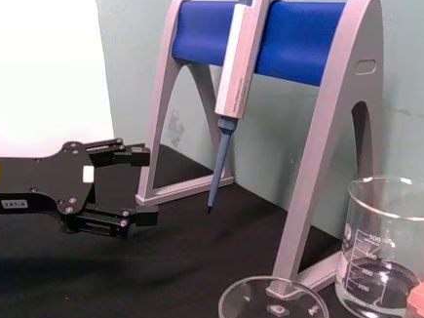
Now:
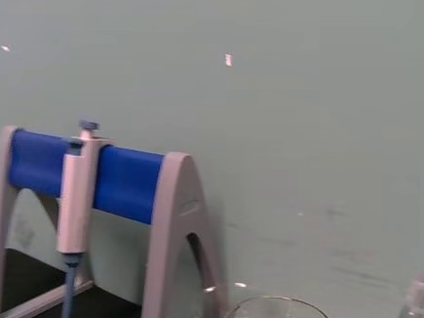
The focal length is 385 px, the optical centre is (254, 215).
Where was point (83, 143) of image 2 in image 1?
out of view
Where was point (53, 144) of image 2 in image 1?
[219, 9]
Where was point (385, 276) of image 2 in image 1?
out of view
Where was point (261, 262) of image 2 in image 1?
out of view
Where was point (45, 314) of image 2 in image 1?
[191, 197]
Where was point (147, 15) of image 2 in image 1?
out of view
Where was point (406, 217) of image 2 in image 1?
out of view
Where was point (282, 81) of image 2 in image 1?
out of view
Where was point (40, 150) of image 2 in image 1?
[206, 17]
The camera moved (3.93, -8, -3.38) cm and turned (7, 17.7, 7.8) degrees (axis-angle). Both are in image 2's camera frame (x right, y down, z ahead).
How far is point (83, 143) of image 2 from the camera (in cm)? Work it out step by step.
In image 1: out of view, so can't triangulate
Depth by eye ~ 38.5 cm
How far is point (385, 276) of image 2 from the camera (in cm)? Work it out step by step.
In image 1: out of view, so can't triangulate
Depth by eye ~ 38.0 cm
